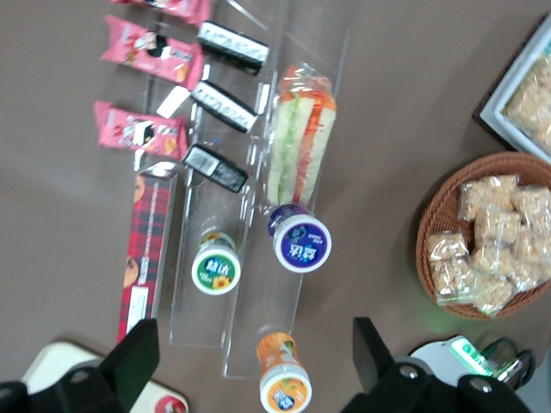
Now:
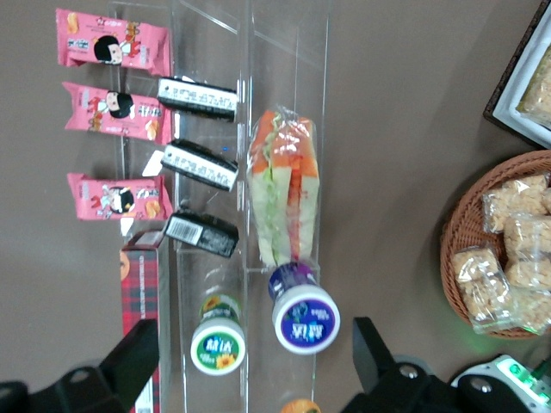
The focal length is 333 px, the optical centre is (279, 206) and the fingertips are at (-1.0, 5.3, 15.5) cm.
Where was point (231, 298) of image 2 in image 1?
[229, 237]
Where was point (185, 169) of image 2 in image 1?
[211, 106]
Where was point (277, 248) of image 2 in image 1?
[284, 184]
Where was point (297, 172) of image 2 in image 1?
[318, 107]
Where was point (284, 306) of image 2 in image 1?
[286, 227]
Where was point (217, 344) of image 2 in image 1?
[216, 266]
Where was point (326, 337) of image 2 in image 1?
[317, 260]
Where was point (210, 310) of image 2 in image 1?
[211, 240]
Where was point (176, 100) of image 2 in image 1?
[213, 43]
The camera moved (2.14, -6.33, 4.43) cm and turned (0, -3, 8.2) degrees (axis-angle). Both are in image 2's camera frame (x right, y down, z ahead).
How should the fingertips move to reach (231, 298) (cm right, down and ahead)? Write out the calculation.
In image 1: (229, 237)
Lens distortion: small
Corrected for the turn = (229, 237) rotated by (0, 3, -8.2) degrees = (252, 242)
Disparity in y = 242 - 298 = -56 px
Pixels from centre = 242 - 206 = 36 px
Depth = (focal length * move down - pixels from centre * move ahead) / disparity = (333 * (-6.33) - 36 * 4.43) / (-56) = (-2107.89 - 159.48) / (-56) = -2267.37 / (-56) = 40.5 cm
Right of the camera = (x - centre x) * depth / focal length = (231 - 279) * 40.5 / 333 = -5.8 cm
Down from the camera = (y - centre y) * depth / focal length = (298 - 206) * 40.5 / 333 = 11.2 cm
From the fingertips = (right, down, depth) - fingertips = (-5.8, 11.2, 40.5) - (-1.0, 5.3, 15.5) = (-4.8, 5.9, 25.0) cm
Between the fingers? no
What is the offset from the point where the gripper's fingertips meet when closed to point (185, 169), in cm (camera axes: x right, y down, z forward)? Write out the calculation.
In image 1: (211, 106)
Lens distortion: small
Corrected for the turn = (211, 106) rotated by (0, 3, -8.2) degrees = (216, 116)
Disparity in y = 116 - 169 = -53 px
Pixels from centre = 116 - 206 = -90 px
Depth = (focal length * move down - pixels from centre * move ahead) / disparity = (333 * (-6.33) - (-90) * 4.43) / (-53) = (-2107.89 - (-398.7)) / (-53) = -1709.19 / (-53) = 32.2 cm
Right of the camera = (x - centre x) * depth / focal length = (185 - 279) * 32.2 / 333 = -9.1 cm
Down from the camera = (y - centre y) * depth / focal length = (169 - 206) * 32.2 / 333 = -3.6 cm
From the fingertips = (right, down, depth) - fingertips = (-9.1, -3.6, 32.2) - (-1.0, 5.3, 15.5) = (-8.1, -8.9, 16.7) cm
Between the fingers? no
